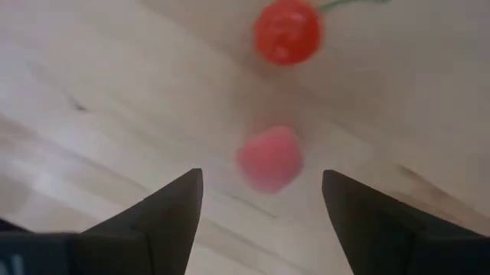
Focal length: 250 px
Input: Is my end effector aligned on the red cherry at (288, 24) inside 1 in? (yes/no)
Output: No.
